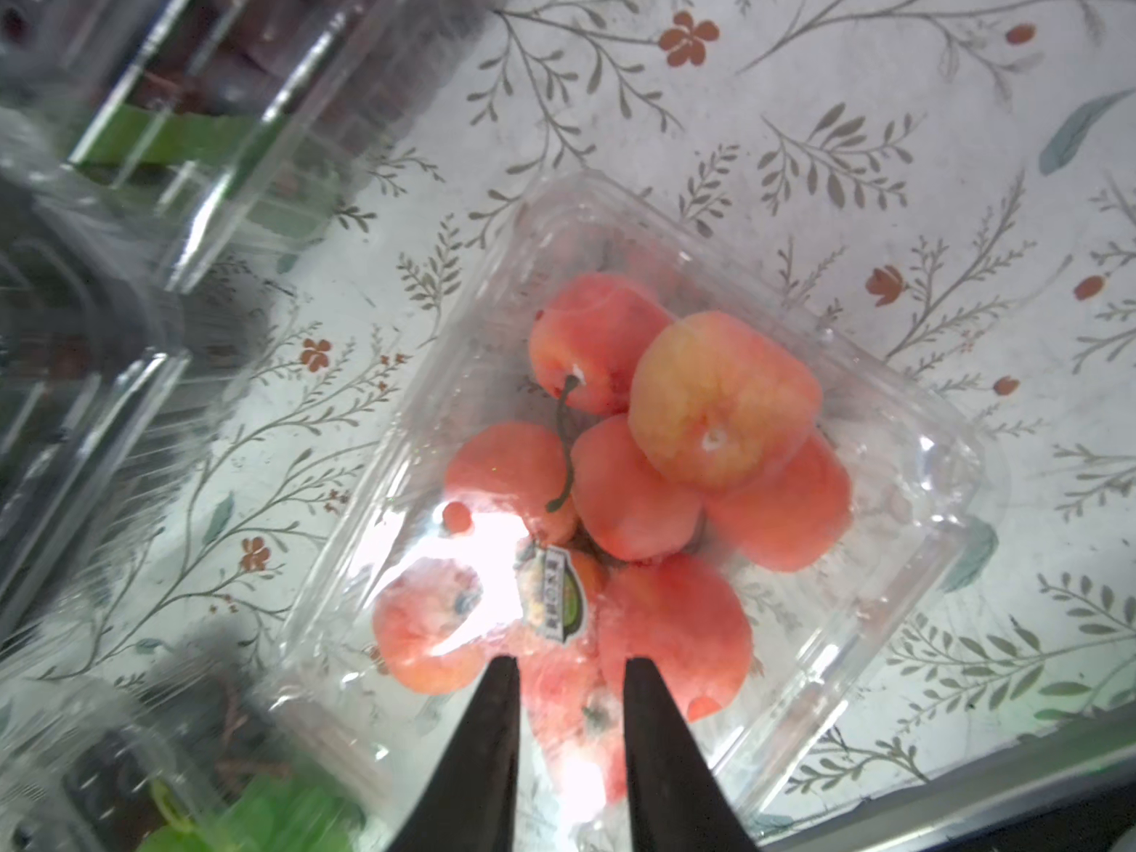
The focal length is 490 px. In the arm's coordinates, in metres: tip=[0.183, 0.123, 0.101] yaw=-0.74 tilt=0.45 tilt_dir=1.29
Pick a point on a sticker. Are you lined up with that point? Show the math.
Sticker: at (552, 598)
Going straight down, the gripper lands at: (610, 585)
Offset right in the picture ≈ -0.017 m
Offset up in the picture ≈ -0.003 m
Picture right, in the arm's axes = (cos(yaw), sin(yaw)) = (cos(-0.74), sin(-0.74)) = (0.738, -0.674)
Picture up, in the arm's axes = (-sin(yaw), cos(yaw)) = (0.674, 0.738)
Move = offset right × picture right + offset up × picture up = -0.017 × (0.738, -0.674) + (-0.003) × (0.674, 0.738) = (-0.015, 0.009) m
Goal = tip + move = (0.183, 0.123) + (-0.015, 0.009) = (0.168, 0.132) m
Length of the move = √((-0.015)² + 0.009²) = 0.017 m
Lined up (within 0.02 m)? 0.017 < 0.02, so yes
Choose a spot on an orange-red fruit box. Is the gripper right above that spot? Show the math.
Orange-red fruit box: at (936, 465)
Going straight down, the gripper lands at: (610, 585)
Offset right in the picture ≈ 0.106 m
Offset up in the picture ≈ 0.029 m
Picture right, in the arm's axes = (cos(yaw), sin(yaw)) = (cos(-0.74), sin(-0.74)) = (0.738, -0.674)
Picture up, in the arm's axes = (-sin(yaw), cos(yaw)) = (0.674, 0.738)
Move = offset right × picture right + offset up × picture up = 0.106 × (0.738, -0.674) + 0.029 × (0.674, 0.738) = (0.098, -0.050) m
Goal = tip + move = (0.183, 0.123) + (0.098, -0.050) = (0.281, 0.073) m
Length of the move = √(0.098² + (-0.050)²) = 0.110 m
Lined up (within 0.02 m)? 0.110 ≥ 0.02, so no
